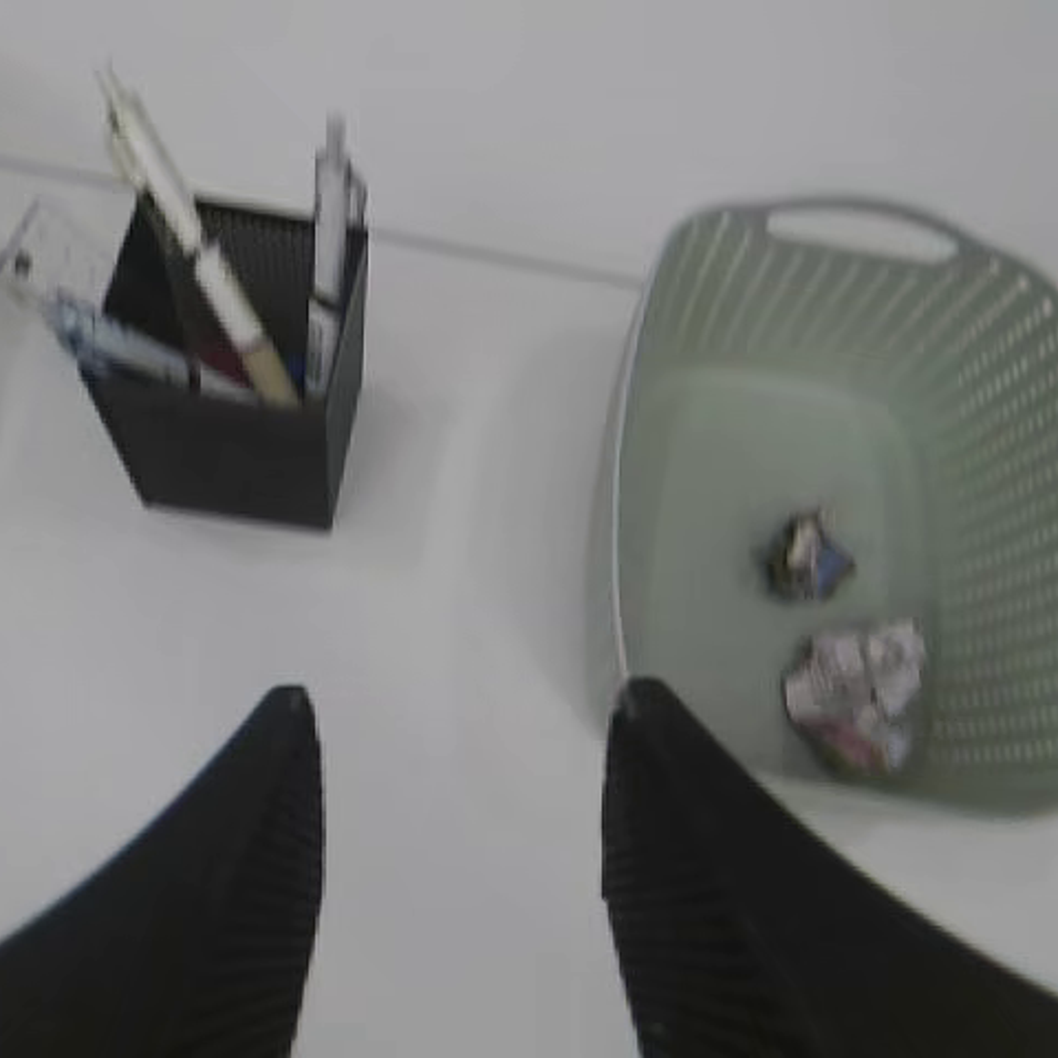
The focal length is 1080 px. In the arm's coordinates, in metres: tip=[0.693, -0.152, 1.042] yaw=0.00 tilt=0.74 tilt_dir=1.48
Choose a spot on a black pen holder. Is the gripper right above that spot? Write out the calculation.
Black pen holder: at (197, 452)
Where the gripper would land: (382, 797)
Offset right in the picture ≈ -0.063 m
Offset up in the picture ≈ 0.105 m
Picture right, in the arm's axes = (cos(yaw), sin(yaw)) = (cos(0.00), sin(0.00)) = (1.000, 0.000)
Picture up, in the arm's axes = (-sin(yaw), cos(yaw)) = (0.000, 1.000)
Move = offset right × picture right + offset up × picture up = -0.063 × (1.000, 0.000) + 0.105 × (0.000, 1.000) = (-0.063, 0.105) m
Goal = tip + move = (0.693, -0.152) + (-0.063, 0.105) = (0.630, -0.047) m
Distance to move = √((-0.063)² + 0.105²) = 0.122 m
Lined up (within 0.02 m)? 0.122 ≥ 0.02, so no
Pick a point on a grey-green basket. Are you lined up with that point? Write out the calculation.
Grey-green basket: at (913, 397)
Where the gripper would land: (382, 797)
Offset right in the picture ≈ 0.210 m
Offset up in the picture ≈ 0.153 m
Picture right, in the arm's axes = (cos(yaw), sin(yaw)) = (cos(0.00), sin(0.00)) = (1.000, 0.000)
Picture up, in the arm's axes = (-sin(yaw), cos(yaw)) = (0.000, 1.000)
Move = offset right × picture right + offset up × picture up = 0.210 × (1.000, 0.000) + 0.153 × (0.000, 1.000) = (0.210, 0.153) m
Goal = tip + move = (0.693, -0.152) + (0.210, 0.153) = (0.903, 0.001) m
Distance to move = √(0.210² + 0.153²) = 0.260 m
Lined up (within 0.02 m)? 0.260 ≥ 0.02, so no
